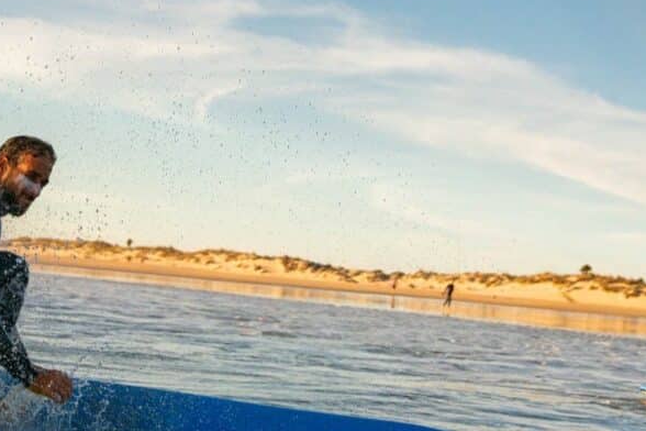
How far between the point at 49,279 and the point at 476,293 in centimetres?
3108

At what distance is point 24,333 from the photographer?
10603mm

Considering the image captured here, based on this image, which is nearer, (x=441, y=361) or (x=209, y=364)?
(x=209, y=364)

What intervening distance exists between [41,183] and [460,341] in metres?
15.0

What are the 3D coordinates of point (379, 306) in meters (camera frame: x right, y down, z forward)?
(1.88, 3.12, 33.80)

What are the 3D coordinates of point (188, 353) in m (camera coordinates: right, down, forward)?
(-1.46, 1.50, 10.44)

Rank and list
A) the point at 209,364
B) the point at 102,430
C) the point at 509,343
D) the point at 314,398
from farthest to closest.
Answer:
the point at 509,343 → the point at 209,364 → the point at 314,398 → the point at 102,430

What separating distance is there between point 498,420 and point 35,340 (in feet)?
15.5

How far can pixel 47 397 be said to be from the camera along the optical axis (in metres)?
4.15

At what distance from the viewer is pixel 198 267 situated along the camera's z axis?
212 feet

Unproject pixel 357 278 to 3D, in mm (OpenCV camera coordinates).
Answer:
(2090, 4026, 62296)

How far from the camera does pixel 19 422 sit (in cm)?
493

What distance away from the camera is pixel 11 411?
4935 mm

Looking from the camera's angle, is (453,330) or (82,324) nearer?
(82,324)

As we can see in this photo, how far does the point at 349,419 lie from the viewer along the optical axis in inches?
207

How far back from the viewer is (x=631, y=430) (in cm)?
883

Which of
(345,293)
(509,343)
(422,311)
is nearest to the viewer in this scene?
(509,343)

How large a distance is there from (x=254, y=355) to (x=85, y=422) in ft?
20.8

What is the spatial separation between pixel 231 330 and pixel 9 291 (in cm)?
988

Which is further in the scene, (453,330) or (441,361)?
(453,330)

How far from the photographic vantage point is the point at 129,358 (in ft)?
30.0

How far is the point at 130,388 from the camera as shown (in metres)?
5.29

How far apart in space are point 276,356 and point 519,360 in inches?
206
